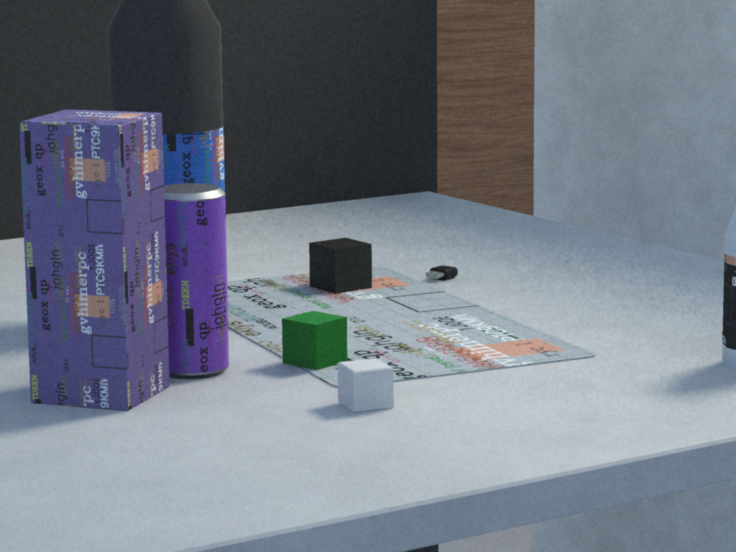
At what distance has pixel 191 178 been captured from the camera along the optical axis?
166.9 centimetres

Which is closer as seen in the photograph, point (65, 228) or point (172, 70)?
point (65, 228)

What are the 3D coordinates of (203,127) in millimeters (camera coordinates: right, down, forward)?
(-126, -114, 1668)

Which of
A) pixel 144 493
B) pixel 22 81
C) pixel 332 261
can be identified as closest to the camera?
pixel 144 493

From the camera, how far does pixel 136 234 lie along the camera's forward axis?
145.9 cm

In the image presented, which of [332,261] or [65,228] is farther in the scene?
[332,261]

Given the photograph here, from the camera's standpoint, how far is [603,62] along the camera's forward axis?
2317 mm

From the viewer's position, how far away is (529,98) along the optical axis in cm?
416.3

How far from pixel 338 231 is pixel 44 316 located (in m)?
0.679

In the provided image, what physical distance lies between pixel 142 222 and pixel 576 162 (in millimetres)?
989

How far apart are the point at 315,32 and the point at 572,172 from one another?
344 millimetres

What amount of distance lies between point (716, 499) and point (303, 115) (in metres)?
0.582

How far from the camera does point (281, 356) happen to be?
1608 millimetres

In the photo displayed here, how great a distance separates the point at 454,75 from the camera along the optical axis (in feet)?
13.465

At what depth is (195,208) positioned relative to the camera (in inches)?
59.85

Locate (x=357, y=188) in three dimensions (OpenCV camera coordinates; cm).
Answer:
(-1.1, -9.2, 229.7)

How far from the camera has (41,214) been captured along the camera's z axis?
57.29 inches
